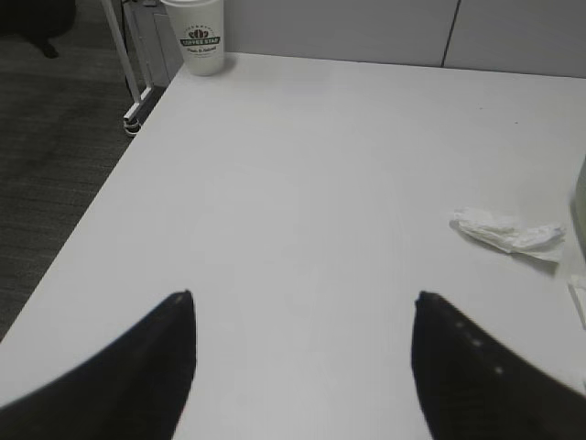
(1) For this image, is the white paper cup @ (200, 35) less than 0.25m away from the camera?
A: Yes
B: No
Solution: B: No
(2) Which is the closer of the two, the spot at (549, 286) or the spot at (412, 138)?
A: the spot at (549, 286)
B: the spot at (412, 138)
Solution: A: the spot at (549, 286)
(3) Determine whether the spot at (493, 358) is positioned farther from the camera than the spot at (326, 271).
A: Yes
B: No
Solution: B: No
